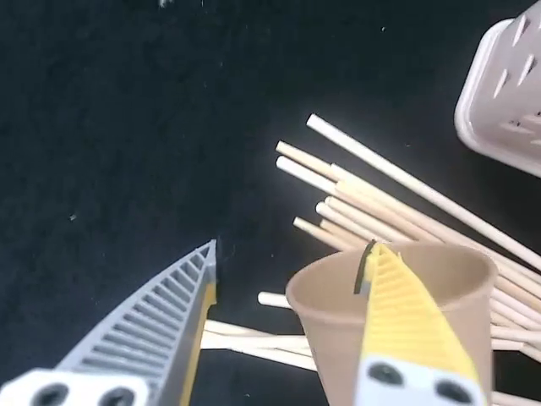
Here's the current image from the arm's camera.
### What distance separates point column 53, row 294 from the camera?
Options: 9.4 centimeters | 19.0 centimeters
19.0 centimeters

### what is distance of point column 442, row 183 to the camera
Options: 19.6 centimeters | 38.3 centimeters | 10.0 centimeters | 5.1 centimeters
19.6 centimeters

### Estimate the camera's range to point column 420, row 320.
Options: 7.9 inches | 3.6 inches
3.6 inches

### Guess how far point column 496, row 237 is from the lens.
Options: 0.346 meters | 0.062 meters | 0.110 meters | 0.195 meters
0.195 meters

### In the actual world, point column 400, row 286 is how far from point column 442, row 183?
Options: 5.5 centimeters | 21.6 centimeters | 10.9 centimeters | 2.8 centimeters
10.9 centimeters

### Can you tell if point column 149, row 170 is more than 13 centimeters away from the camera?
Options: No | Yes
Yes

